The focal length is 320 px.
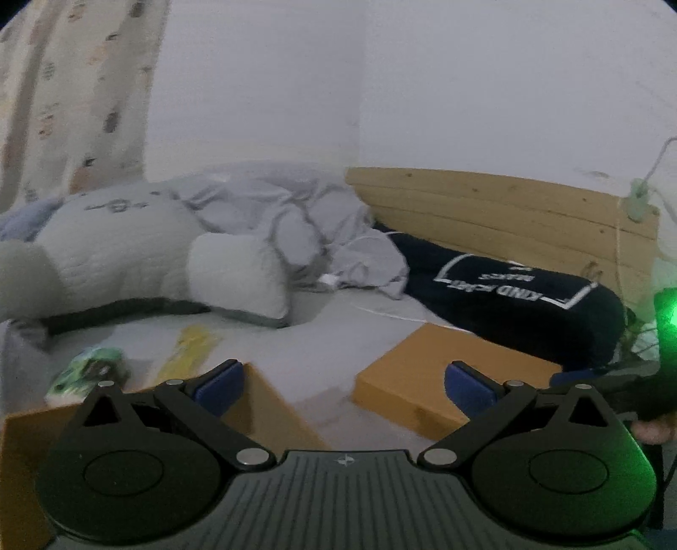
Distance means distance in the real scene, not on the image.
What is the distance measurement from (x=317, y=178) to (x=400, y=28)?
3.040 feet

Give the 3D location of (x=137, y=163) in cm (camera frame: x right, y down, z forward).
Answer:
(-87.3, -52.3, 100.6)

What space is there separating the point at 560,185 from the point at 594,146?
7.73 inches

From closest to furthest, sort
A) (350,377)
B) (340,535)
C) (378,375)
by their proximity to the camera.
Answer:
(340,535) < (378,375) < (350,377)

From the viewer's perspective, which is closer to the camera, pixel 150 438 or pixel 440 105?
pixel 150 438

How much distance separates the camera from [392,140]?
4.445 feet

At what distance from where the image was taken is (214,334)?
59.0 cm

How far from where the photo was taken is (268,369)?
504mm

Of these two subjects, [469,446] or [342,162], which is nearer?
[469,446]

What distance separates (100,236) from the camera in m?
0.494

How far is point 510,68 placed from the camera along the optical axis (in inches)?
32.57

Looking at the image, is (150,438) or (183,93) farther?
(183,93)

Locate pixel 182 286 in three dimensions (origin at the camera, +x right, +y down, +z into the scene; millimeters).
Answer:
(-359, -8, 611)

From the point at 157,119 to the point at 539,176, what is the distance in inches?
57.79

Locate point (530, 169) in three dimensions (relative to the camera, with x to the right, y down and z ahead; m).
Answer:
(0.601, -0.405, 0.876)

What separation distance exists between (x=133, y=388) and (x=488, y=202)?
1094mm

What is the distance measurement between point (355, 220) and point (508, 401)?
1.078 meters

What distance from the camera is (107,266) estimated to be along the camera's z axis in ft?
1.620

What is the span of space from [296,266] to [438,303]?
0.393 meters

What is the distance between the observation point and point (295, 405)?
0.427 m

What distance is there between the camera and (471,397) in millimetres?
111

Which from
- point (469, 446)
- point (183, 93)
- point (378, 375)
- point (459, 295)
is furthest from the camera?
point (183, 93)

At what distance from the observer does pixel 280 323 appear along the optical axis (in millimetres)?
645
